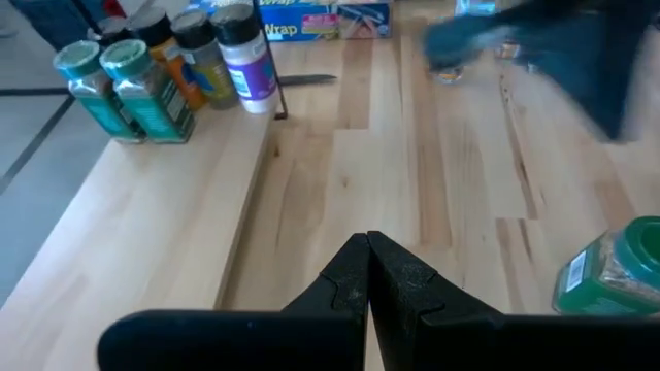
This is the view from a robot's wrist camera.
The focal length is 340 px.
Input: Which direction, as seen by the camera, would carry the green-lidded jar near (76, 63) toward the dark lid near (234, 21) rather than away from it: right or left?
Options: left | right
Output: right
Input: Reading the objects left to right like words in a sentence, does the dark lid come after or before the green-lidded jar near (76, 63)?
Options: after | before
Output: after
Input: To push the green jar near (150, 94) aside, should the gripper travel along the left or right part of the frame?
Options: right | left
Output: left
